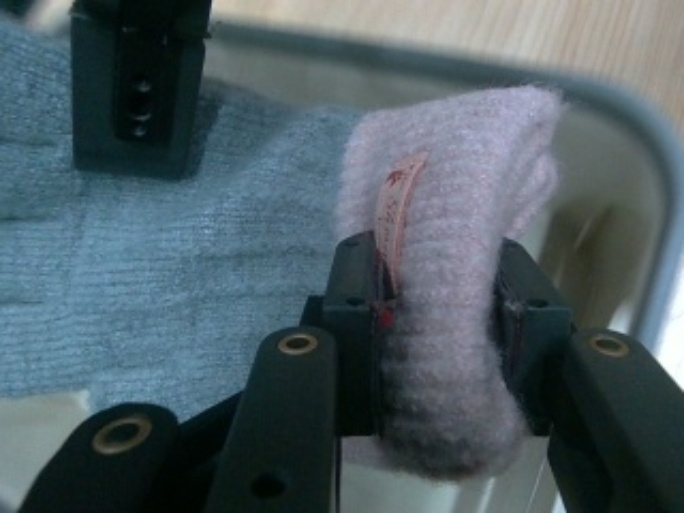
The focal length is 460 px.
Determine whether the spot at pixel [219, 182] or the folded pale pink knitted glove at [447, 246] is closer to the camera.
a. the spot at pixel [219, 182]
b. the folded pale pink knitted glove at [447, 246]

b.

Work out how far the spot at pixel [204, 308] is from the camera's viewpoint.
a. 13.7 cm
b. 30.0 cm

a.

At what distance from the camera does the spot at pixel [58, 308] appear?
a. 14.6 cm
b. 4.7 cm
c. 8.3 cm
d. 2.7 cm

a.

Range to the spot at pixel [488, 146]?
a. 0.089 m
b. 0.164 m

a.

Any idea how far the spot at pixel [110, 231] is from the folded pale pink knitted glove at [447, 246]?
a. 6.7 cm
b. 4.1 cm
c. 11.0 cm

c.

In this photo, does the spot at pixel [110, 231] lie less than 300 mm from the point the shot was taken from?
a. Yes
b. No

a.

